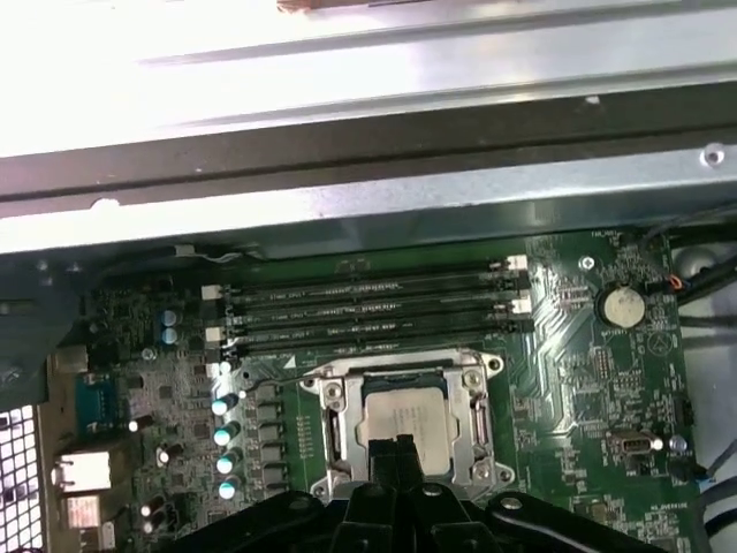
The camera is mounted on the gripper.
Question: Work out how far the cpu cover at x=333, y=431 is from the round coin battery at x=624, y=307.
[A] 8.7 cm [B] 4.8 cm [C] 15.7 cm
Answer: C

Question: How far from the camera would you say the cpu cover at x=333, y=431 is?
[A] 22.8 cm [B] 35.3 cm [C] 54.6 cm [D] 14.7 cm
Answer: A

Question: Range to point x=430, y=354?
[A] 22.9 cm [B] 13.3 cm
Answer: A

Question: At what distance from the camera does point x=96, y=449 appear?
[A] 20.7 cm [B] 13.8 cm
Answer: A

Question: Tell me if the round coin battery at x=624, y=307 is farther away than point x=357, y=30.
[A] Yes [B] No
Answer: B

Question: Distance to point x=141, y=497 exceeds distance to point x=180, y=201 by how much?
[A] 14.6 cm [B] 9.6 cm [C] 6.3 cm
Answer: A

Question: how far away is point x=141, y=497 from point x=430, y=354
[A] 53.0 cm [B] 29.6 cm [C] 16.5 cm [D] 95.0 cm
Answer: C

